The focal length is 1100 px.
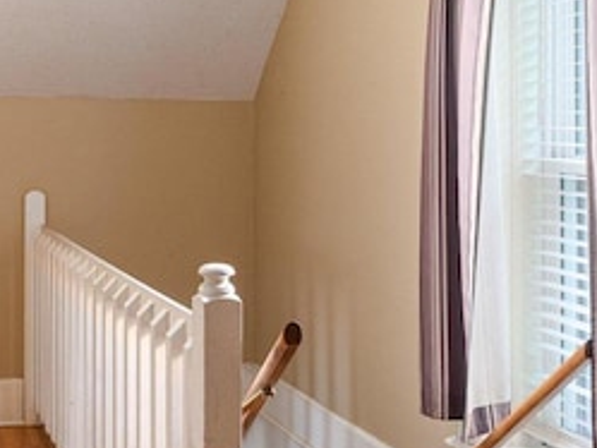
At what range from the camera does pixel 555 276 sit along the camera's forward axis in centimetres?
302

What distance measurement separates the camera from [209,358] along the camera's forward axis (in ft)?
7.67

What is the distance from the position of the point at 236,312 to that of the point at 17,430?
2.83 metres

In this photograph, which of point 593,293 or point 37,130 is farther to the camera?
point 37,130

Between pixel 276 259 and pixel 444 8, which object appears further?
pixel 276 259

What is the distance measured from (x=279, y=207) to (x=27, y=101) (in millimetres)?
1233

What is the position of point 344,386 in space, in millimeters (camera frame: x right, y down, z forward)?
(153, 569, 3933)

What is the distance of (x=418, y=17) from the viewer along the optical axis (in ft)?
11.1

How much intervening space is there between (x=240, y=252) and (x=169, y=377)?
8.29 feet

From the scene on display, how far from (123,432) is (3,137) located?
213 cm

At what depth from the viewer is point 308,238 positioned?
4356 mm

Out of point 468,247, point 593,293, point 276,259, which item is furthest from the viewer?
point 276,259

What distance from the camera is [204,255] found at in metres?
5.10

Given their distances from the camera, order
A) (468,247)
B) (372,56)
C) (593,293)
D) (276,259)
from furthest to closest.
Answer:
(276,259) → (372,56) → (468,247) → (593,293)

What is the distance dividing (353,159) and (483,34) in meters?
1.06

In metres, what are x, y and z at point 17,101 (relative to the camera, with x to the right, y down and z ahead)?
(-1.26, -0.55, 4.82)

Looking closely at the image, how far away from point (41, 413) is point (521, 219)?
97.1 inches

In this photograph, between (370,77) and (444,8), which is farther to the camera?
(370,77)

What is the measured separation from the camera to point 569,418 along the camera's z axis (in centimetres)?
304

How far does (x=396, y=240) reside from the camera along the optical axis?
3556 millimetres

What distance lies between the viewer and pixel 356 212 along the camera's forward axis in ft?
12.7

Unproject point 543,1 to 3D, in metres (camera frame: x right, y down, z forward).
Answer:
(0.65, -0.60, 3.00)

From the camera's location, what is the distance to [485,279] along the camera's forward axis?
117 inches
